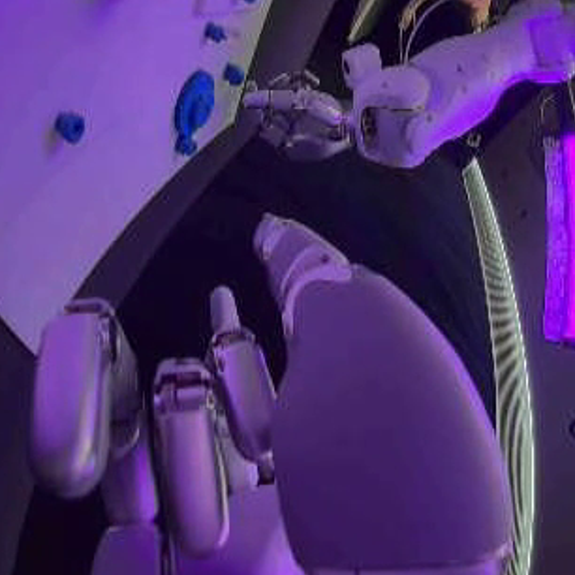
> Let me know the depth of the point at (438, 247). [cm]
Estimated at 154.9 centimeters.
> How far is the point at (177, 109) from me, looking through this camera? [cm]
22.9 centimeters from the camera.
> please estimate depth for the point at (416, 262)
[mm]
It's about 1339 millimeters away.
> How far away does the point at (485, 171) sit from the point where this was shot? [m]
It's 2.346 meters away.
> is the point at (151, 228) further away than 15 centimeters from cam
yes
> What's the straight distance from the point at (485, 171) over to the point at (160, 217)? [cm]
Somewhere around 335.3 centimeters.
